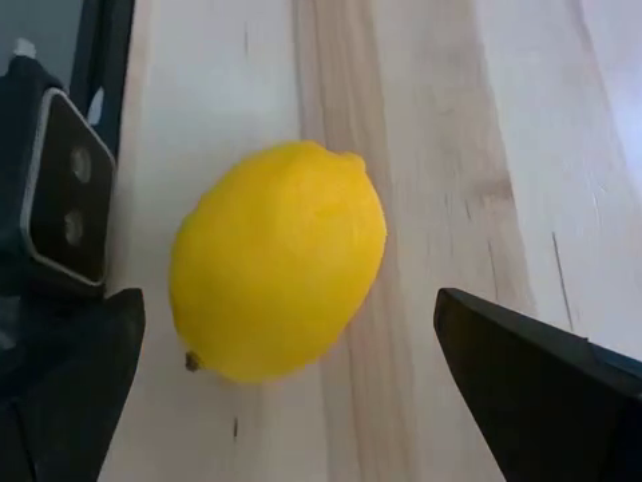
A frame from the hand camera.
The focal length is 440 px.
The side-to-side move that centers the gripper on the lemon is 0.007 m to the left.
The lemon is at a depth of 0.094 m.
